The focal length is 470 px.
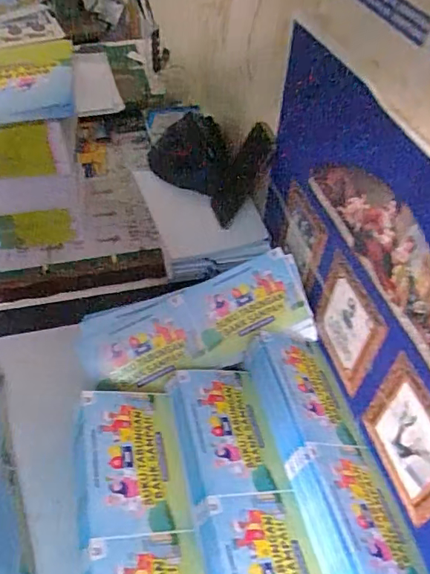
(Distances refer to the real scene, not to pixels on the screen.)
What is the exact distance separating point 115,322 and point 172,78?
1095mm

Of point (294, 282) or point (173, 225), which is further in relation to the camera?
point (173, 225)

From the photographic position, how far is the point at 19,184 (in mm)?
736

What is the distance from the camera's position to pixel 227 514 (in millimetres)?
485

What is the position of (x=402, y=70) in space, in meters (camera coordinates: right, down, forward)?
(0.163, -0.191, 0.423)

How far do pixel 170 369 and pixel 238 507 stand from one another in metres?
0.189

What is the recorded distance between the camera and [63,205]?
2.612ft

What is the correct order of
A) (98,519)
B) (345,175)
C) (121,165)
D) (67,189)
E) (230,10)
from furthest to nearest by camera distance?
(230,10)
(121,165)
(67,189)
(345,175)
(98,519)

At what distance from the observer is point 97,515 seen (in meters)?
0.450

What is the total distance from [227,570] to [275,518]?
0.080 metres

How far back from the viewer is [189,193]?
880mm

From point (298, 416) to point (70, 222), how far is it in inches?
20.20

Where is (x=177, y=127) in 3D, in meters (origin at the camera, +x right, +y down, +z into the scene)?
(-0.086, -0.367, 1.064)

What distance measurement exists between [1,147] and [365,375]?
59.9cm

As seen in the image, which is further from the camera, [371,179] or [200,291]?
[200,291]

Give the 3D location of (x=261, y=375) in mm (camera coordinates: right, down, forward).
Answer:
(56, 109, 598)

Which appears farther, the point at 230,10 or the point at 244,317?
the point at 230,10

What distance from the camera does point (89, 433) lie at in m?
0.501

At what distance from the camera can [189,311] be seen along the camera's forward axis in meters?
0.640

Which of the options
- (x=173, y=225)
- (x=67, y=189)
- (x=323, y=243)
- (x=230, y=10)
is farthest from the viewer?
(x=230, y=10)

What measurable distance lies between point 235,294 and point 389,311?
208mm

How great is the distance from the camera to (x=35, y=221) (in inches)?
31.46

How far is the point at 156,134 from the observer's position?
3.585 feet
